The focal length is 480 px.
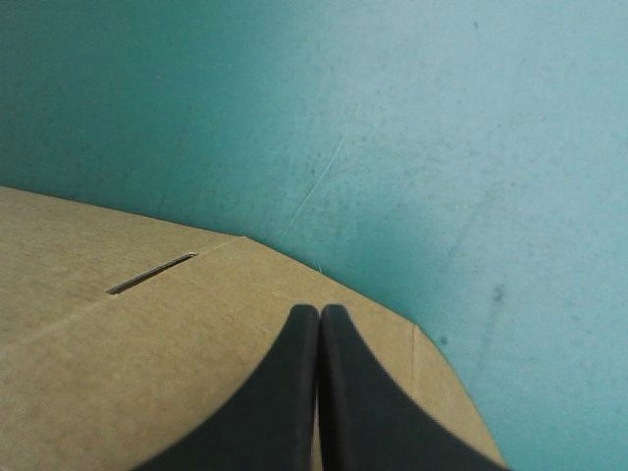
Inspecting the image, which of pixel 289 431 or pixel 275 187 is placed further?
pixel 275 187

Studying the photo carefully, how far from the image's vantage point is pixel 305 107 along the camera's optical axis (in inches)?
10.68

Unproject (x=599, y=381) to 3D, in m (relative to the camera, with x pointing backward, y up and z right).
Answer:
(-0.249, -0.086, 0.146)

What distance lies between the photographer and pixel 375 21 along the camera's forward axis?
0.876 ft

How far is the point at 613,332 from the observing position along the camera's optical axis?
0.815ft

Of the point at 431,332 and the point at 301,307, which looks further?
the point at 431,332

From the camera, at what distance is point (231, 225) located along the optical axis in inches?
10.92

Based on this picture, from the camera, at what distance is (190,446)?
2.50 inches

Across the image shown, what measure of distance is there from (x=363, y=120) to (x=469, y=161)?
0.200 feet

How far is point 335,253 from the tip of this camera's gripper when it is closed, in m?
0.147

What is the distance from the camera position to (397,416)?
73 millimetres

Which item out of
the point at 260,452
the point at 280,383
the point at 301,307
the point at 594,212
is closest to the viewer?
the point at 260,452

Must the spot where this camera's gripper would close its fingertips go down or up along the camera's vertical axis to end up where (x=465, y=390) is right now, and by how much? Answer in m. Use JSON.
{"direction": "down", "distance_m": 0.062}

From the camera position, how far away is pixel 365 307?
0.252 m

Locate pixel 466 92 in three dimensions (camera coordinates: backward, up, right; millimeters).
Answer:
(-260, 64, 82)

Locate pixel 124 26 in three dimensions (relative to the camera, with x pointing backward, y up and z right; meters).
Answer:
(-0.285, 0.109, -0.110)

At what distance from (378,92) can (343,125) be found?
0.026 m

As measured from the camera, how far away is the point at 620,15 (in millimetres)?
250

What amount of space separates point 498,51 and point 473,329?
0.484 ft

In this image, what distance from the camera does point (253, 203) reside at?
0.904 ft

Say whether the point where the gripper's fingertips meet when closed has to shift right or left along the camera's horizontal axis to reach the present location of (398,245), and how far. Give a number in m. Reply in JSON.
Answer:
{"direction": "right", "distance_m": 0.046}

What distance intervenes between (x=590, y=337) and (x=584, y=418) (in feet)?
0.137

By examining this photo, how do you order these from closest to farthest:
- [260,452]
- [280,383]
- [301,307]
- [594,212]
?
[260,452] < [280,383] < [301,307] < [594,212]

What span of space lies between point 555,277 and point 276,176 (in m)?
0.157

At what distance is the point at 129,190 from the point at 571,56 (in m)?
0.253

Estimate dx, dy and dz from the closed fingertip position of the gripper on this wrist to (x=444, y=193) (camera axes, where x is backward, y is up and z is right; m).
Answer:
(-0.139, 0.042, 0.069)
